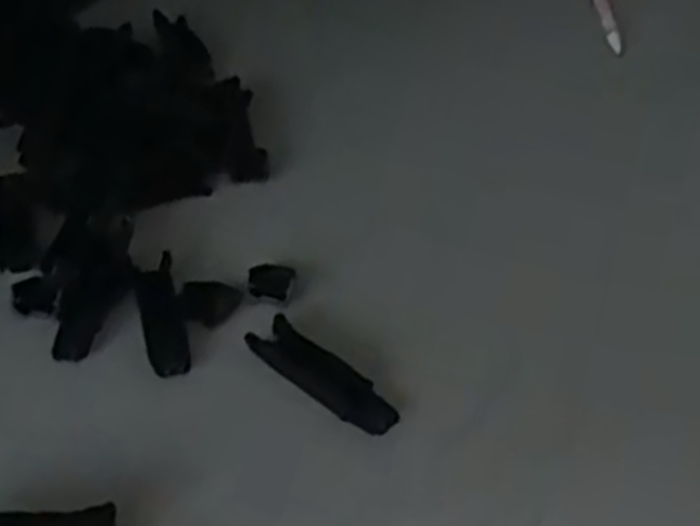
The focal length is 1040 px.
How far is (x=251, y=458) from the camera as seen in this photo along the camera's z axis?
35.0cm

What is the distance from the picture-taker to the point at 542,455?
36.4 cm

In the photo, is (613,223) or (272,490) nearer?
(272,490)

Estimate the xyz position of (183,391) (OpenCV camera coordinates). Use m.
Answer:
(-0.060, 0.046, 0.371)

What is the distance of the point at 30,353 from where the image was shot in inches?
15.14

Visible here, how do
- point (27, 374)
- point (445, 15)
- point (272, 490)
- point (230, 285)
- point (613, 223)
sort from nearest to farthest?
point (272, 490), point (27, 374), point (230, 285), point (445, 15), point (613, 223)

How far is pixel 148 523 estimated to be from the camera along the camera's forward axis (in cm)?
33.0

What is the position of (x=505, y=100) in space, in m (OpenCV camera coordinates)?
(0.136, -0.141, 0.908)

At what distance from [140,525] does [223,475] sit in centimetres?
3.1

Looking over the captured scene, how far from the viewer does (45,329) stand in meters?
0.39

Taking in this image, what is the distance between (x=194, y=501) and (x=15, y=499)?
0.194 ft

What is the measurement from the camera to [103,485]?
34.4 cm

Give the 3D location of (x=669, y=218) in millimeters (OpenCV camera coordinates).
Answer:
(332, -46, 1082)

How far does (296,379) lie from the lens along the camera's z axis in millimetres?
380

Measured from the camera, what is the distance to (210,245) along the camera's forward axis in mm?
435

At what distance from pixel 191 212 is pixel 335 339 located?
0.10 m

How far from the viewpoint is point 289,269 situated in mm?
423

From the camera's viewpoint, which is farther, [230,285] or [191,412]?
[230,285]

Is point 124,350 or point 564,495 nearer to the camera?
point 564,495

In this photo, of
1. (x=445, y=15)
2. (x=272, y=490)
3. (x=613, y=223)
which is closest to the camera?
(x=272, y=490)

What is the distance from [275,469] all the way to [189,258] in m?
0.11

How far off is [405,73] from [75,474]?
590mm

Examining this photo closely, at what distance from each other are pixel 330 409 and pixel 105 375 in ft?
0.27
